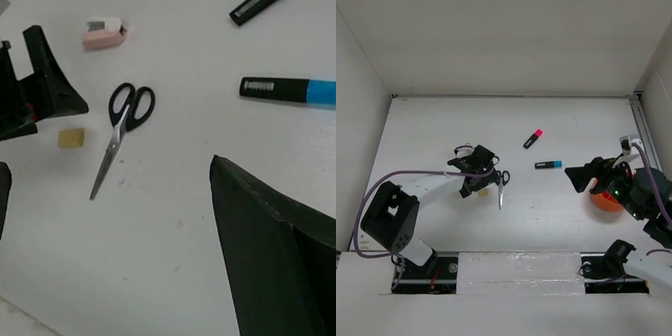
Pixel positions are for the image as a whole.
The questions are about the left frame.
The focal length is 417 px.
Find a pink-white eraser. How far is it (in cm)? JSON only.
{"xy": [103, 34], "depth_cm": 58.1}
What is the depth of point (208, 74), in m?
0.509
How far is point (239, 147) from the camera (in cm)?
45.5
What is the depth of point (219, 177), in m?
0.137
